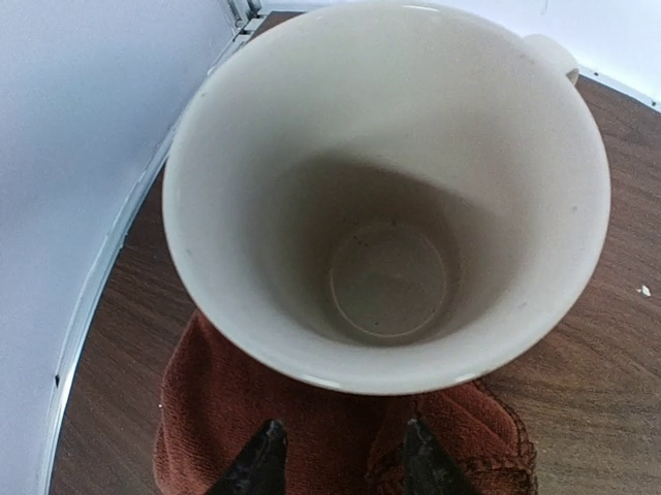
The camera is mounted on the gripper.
<question>What distance is the spot at x=223, y=93 from the camera at?</question>
<answer>7.5 cm</answer>
<question>How far away does the spot at x=230, y=215 sit from the point where this was shot?</question>
<answer>8.4 cm</answer>
<question>Which sits closer to the camera, the spot at x=497, y=353 or the spot at x=100, y=416, in this frame?</question>
<answer>the spot at x=497, y=353</answer>
